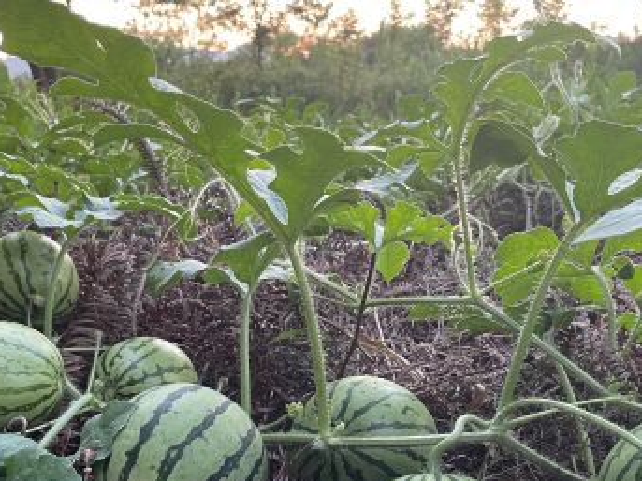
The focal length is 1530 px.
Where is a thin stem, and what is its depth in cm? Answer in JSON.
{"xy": [373, 440], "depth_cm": 153.8}
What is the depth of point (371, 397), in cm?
163.5
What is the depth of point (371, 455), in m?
1.581
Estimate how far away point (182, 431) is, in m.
1.490
